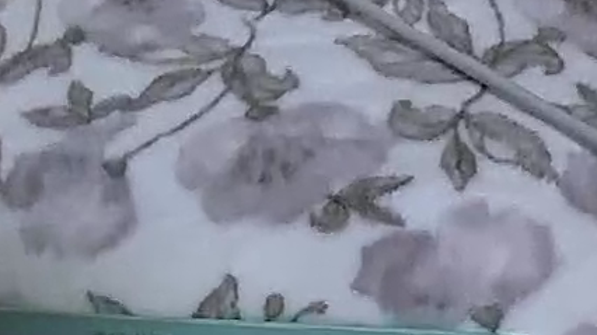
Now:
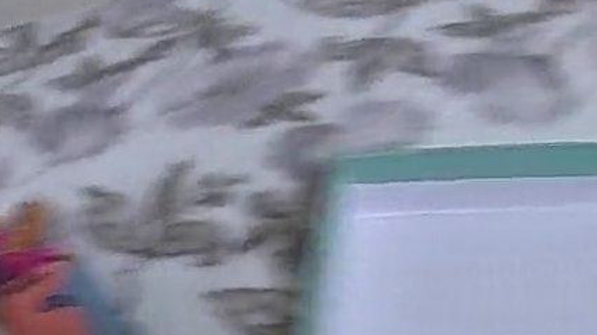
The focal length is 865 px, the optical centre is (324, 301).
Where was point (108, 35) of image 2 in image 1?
out of view
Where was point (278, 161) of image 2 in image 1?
out of view
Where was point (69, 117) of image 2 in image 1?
out of view
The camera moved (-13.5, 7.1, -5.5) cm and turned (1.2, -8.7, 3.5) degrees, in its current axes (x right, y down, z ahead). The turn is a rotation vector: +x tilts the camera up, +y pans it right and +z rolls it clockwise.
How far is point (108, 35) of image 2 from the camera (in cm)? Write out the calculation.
In image 1: out of view, so can't triangulate
Depth ≈ 47.4 cm
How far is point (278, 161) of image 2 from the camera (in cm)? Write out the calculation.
In image 1: out of view, so can't triangulate
Depth ≈ 38.1 cm
